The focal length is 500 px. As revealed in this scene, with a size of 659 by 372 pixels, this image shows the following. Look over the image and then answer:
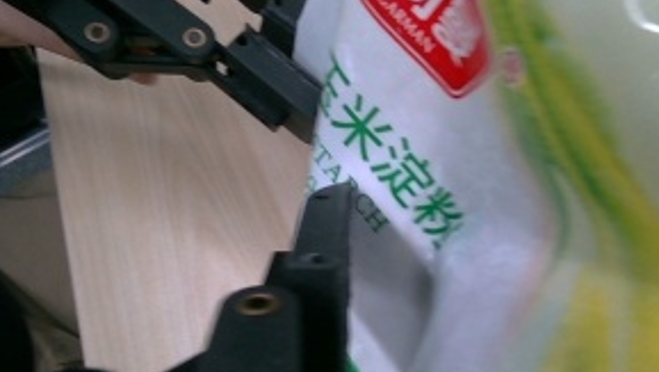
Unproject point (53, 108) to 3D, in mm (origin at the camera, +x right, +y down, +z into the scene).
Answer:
(-169, -48, 313)

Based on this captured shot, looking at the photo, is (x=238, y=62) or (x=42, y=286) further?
(x=42, y=286)

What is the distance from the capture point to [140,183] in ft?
0.86

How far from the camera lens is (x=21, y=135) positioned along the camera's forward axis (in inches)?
51.44

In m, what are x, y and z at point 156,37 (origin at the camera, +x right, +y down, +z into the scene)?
(-0.044, -0.038, 0.129)

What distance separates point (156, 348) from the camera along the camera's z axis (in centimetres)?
21.6

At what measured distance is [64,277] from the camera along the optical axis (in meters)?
0.35

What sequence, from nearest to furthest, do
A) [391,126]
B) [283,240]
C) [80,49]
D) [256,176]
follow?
[391,126]
[80,49]
[283,240]
[256,176]

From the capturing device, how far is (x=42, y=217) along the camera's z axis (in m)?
0.37

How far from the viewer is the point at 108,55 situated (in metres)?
0.13

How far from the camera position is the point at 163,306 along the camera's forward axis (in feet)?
0.74

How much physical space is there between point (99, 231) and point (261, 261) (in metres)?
0.09

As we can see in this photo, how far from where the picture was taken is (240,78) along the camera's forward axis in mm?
137

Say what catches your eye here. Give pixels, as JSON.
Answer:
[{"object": "starch bag", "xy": [580, 176]}]

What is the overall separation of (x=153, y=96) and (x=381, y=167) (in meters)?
0.22

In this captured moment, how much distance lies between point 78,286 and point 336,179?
18.2 cm

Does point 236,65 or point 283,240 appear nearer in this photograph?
point 236,65

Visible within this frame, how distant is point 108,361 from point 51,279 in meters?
0.17
